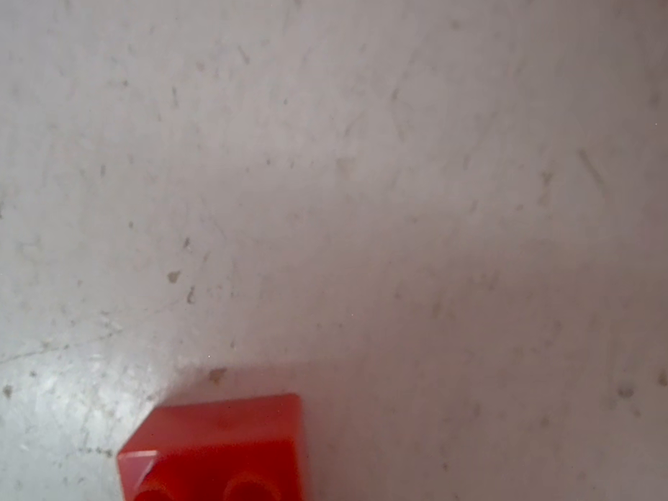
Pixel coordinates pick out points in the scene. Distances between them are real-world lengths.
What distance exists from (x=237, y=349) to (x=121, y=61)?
0.055 m

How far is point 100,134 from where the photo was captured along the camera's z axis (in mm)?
88

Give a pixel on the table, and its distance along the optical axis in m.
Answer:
(479, 458), 0.097 m

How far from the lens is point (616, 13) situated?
91 mm

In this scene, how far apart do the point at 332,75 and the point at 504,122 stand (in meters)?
0.030

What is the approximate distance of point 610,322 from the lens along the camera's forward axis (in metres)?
0.095

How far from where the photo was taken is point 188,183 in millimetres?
90

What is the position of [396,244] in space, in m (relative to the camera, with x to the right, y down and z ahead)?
(0.010, -0.001, 0.092)

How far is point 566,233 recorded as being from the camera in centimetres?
9.3

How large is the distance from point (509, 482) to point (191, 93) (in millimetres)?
92

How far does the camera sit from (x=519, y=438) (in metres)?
0.097

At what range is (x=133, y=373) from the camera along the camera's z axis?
0.304ft

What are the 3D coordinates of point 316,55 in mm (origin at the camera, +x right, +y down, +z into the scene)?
(-4, -31, 89)

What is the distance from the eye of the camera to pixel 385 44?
8.9 cm
